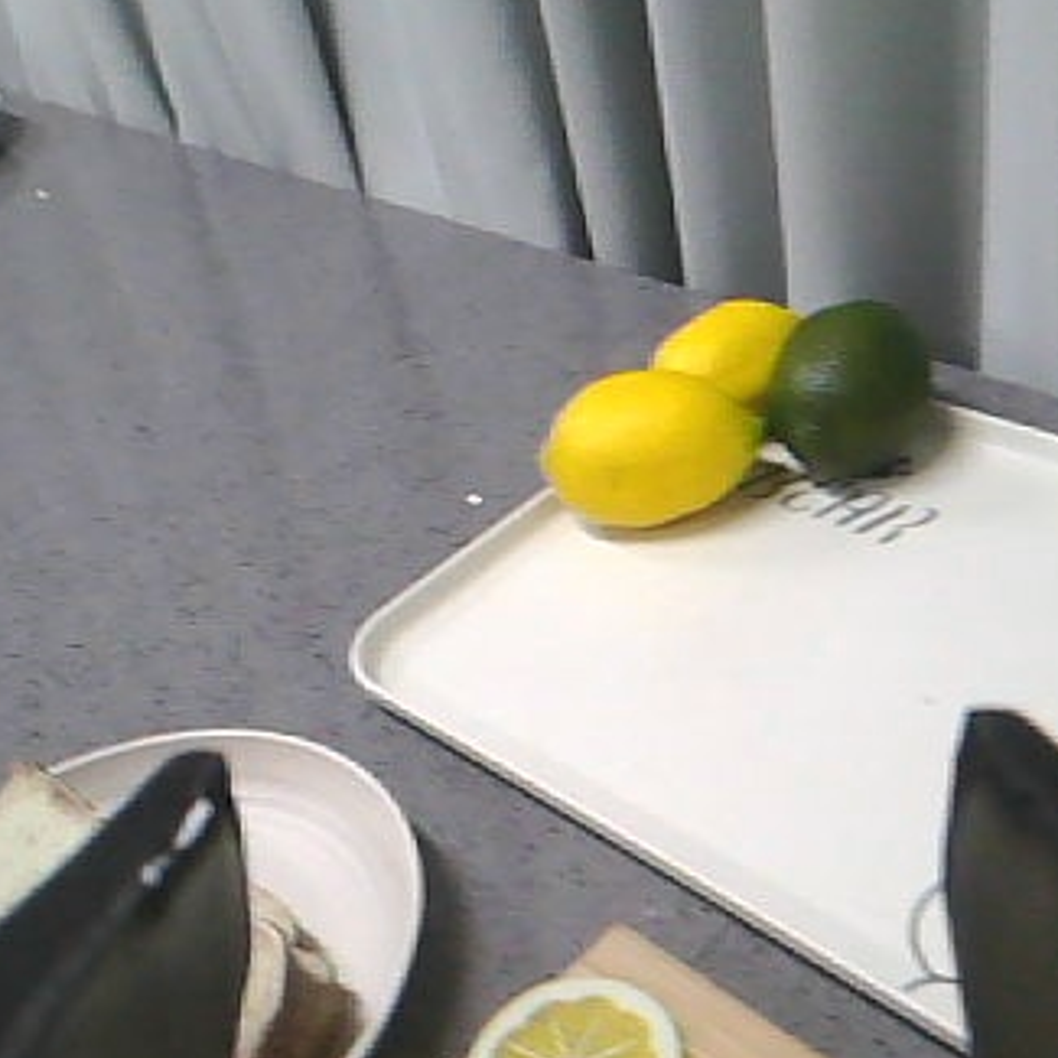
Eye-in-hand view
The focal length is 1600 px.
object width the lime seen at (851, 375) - 0.06 m.
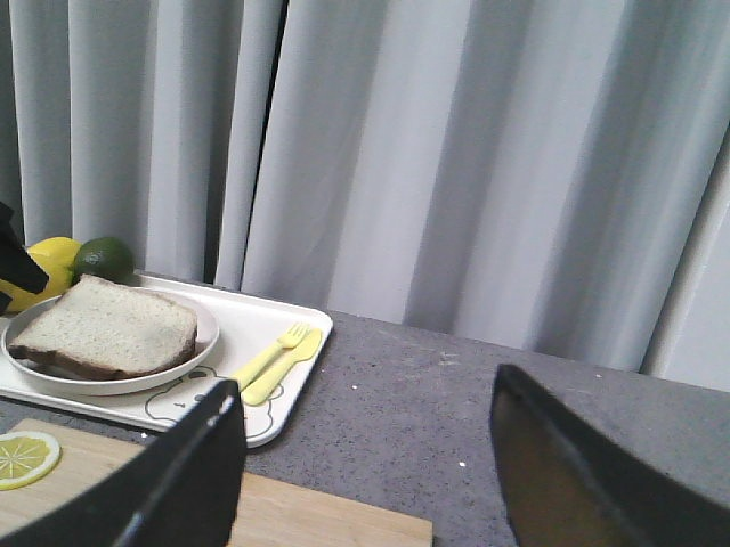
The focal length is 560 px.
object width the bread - 0.14 m.
